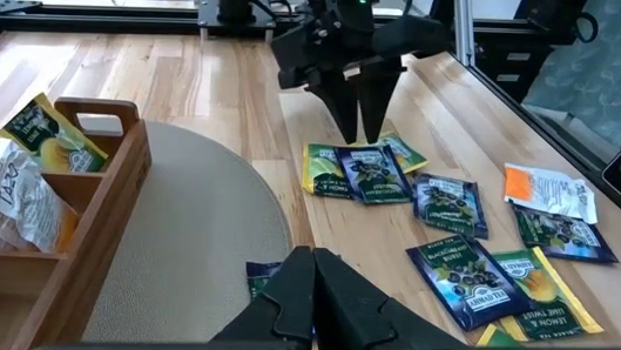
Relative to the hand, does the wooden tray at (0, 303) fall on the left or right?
Left.
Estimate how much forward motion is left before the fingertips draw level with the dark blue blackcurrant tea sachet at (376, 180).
26.0 cm.
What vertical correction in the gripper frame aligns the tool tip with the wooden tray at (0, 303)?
Down: 9.0 cm.
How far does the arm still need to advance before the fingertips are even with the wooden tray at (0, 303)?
11.1 cm.
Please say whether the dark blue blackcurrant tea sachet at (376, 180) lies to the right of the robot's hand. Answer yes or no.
Yes.
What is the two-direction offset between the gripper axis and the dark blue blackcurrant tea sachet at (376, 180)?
Right: 7.9 cm; down: 5.1 cm.
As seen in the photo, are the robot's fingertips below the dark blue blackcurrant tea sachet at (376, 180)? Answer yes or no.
Yes.
